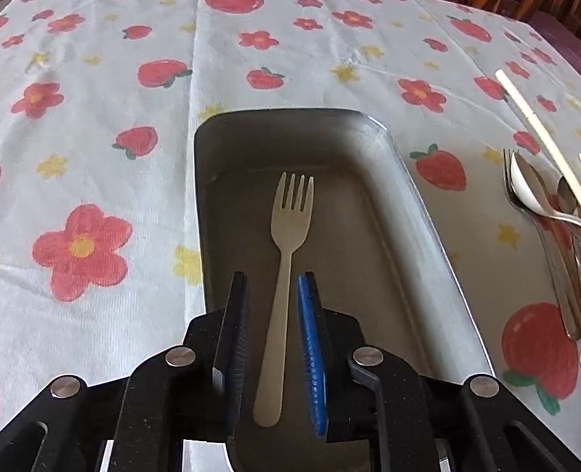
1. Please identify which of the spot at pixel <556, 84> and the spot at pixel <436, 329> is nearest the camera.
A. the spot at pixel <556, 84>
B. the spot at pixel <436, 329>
B
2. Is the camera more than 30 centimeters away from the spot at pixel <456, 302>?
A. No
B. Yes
A
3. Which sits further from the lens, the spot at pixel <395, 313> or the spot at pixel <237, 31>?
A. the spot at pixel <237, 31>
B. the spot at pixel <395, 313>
A
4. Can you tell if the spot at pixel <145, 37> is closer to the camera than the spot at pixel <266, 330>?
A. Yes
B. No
B
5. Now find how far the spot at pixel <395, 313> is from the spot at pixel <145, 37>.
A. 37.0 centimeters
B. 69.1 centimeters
A
